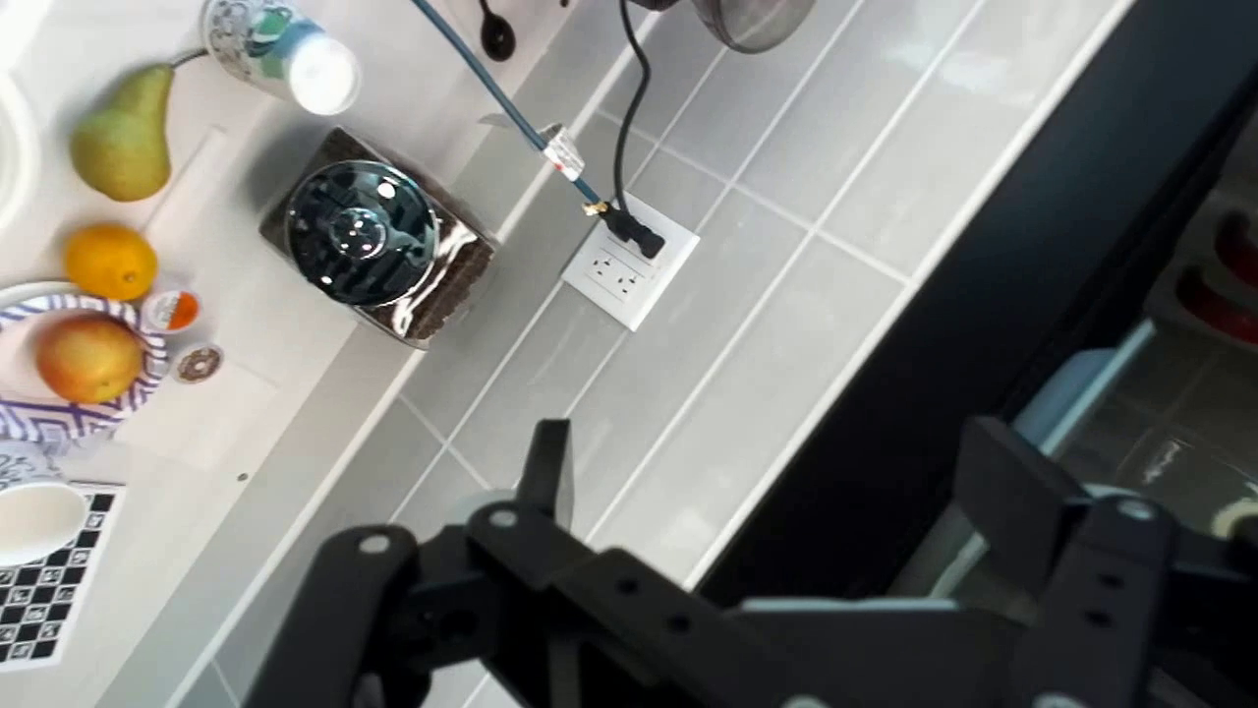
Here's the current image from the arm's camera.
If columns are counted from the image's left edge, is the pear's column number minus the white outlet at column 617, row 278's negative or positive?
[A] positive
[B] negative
B
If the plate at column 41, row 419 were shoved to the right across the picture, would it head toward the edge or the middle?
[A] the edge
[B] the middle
B
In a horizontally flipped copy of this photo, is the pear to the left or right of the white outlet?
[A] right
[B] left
A
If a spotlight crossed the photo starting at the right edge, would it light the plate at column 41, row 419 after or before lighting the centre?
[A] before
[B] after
B
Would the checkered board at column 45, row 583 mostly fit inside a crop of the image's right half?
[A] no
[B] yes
A
